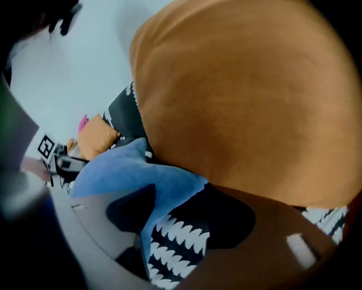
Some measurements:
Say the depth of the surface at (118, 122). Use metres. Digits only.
0.526
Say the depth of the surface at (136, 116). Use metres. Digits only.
0.378
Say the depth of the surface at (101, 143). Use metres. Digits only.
0.579
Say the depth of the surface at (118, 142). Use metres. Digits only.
0.615
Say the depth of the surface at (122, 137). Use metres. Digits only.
0.648
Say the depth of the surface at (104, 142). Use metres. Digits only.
0.596
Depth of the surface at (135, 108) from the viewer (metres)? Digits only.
0.349
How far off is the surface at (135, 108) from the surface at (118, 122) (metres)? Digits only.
0.296
